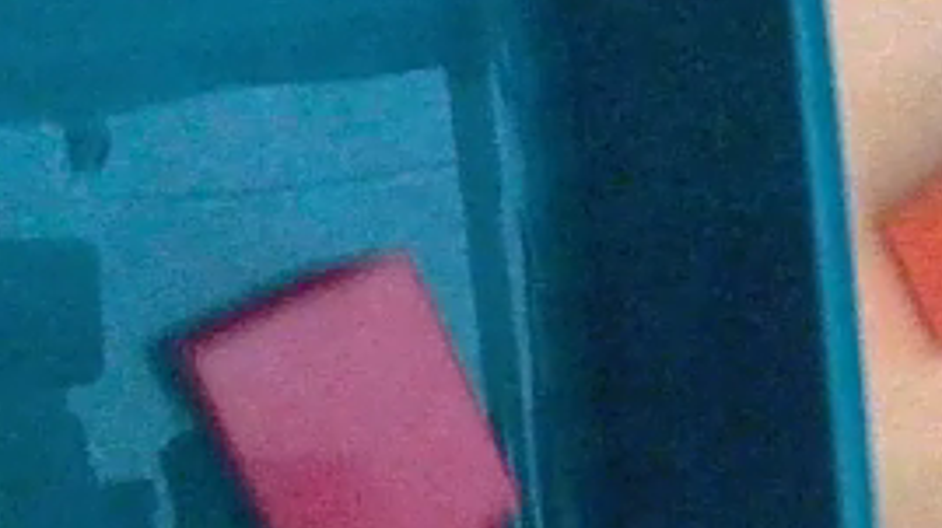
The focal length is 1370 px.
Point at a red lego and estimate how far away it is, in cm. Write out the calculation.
Location: (337, 393)
Edges: (250, 493), (471, 387)
Size in the image = sqrt((471 - 250)**2 + (493 - 387)**2) = 245 px
Physical size ~ 3.2 cm
Depth = focal length * physical size / size in the image = 1370 * 3.2 / 245 = 17.9 cm
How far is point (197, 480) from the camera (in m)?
0.200
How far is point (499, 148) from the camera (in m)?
0.216
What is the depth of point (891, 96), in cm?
24.8
